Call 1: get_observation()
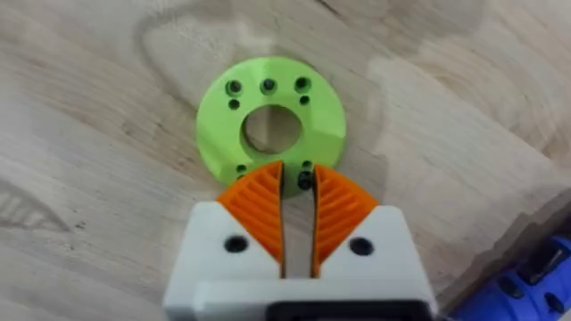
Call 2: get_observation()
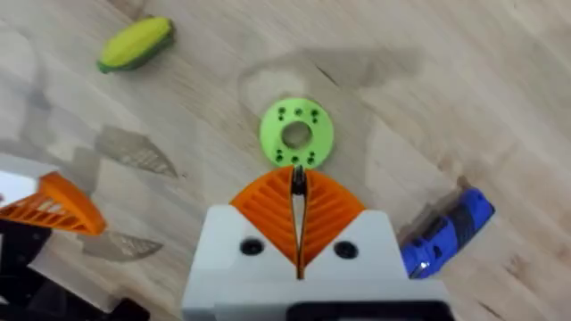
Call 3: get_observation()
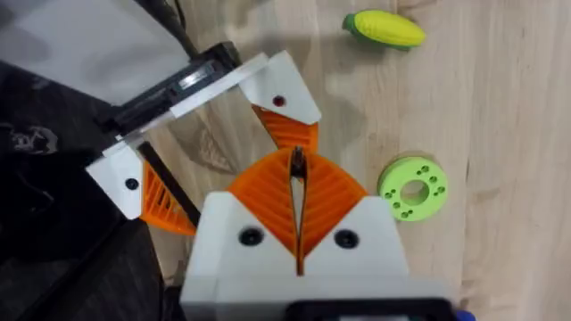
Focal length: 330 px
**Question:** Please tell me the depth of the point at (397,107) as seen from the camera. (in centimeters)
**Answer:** Approximately 40.8 cm.

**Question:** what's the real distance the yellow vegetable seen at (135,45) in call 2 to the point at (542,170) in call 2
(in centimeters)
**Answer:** Looks like 51.8 cm.

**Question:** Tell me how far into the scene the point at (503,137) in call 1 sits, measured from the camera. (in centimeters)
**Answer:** Close to 21.8 cm.

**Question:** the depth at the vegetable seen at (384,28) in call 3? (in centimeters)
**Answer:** It's roughly 34.9 cm from the lens.

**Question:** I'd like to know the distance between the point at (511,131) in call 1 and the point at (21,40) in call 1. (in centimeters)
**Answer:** The distance is about 30.0 cm.

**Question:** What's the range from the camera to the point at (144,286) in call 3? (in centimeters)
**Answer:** Depth: 138.1 cm.

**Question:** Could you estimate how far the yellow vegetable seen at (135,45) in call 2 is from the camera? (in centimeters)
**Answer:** That's 33.7 cm.

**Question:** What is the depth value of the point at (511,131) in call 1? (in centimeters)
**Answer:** Roughly 21.6 cm.

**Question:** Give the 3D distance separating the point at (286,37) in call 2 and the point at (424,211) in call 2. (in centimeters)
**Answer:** That's roughly 29.0 cm.

